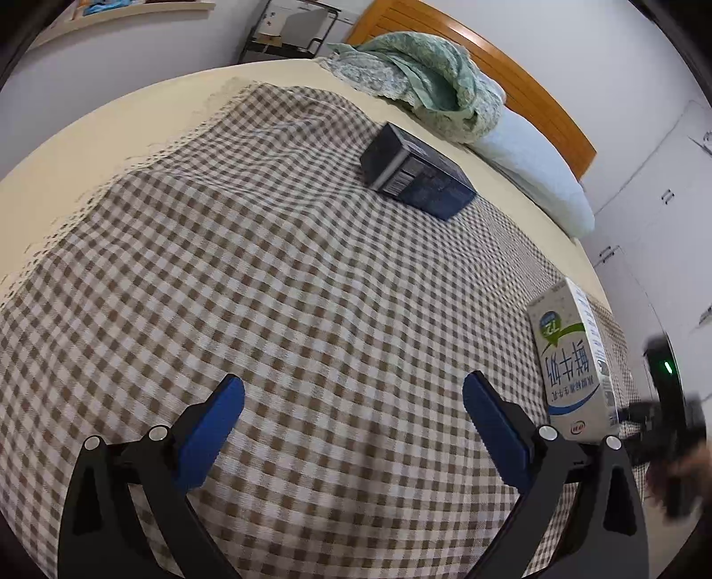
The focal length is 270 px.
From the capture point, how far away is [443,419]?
0.164m

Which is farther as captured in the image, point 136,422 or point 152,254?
point 152,254

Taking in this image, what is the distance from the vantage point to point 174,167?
17.2cm

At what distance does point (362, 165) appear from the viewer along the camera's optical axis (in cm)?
26.2

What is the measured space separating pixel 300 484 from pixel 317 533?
0.094ft

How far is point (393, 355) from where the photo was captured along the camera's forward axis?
17.5 centimetres

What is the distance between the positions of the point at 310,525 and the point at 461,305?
0.214m

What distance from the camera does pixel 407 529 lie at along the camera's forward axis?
112 millimetres

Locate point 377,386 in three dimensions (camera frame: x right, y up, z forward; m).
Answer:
(0.015, -0.052, 0.156)

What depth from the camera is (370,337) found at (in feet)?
0.570

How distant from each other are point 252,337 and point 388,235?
15.5cm

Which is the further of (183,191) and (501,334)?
(501,334)

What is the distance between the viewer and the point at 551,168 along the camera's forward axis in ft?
2.761

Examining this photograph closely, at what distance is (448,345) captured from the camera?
0.204 m

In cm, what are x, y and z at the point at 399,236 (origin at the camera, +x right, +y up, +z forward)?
(4.5, 5.8, 24.9)

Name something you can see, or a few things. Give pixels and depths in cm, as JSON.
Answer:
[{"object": "checked blanket", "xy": [267, 290], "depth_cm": 15.8}]

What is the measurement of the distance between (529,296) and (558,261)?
43.2cm

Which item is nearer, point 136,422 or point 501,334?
point 136,422
